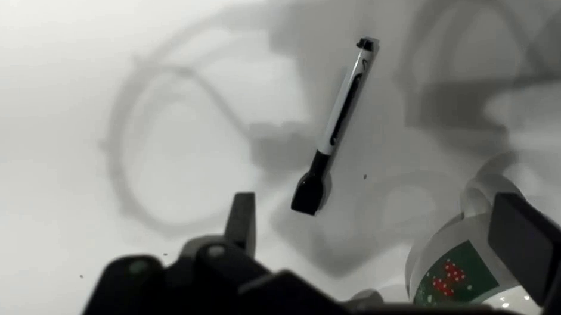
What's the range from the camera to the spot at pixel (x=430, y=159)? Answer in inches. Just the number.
11.5

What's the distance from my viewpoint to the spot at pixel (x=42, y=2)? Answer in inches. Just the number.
10.3

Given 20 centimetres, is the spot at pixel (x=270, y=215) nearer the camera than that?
no

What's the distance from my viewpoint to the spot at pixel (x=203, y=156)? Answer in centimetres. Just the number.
29.7

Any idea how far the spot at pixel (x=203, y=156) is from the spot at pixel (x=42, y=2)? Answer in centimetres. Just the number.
13.2

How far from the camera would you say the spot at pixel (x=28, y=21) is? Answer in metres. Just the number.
0.268

